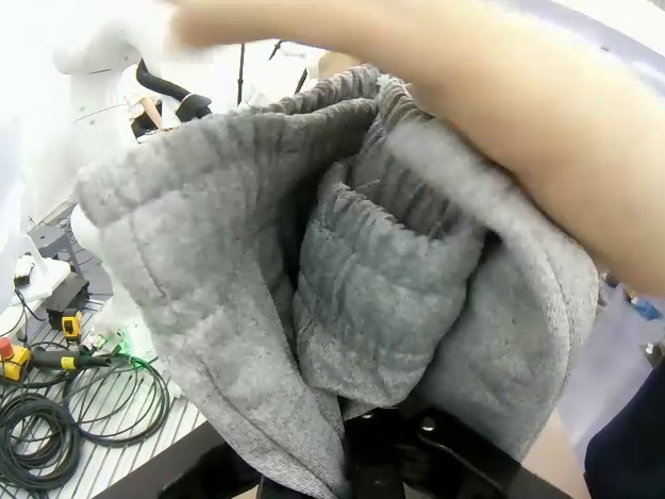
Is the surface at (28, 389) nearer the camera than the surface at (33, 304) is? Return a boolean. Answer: True
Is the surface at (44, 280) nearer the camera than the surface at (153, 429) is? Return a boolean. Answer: False
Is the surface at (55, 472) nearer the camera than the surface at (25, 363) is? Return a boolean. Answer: True
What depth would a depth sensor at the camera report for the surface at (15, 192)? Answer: 31.4 inches
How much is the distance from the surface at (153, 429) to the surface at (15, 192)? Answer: 29.8 inches
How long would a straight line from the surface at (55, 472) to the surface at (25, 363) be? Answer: 11.1 inches
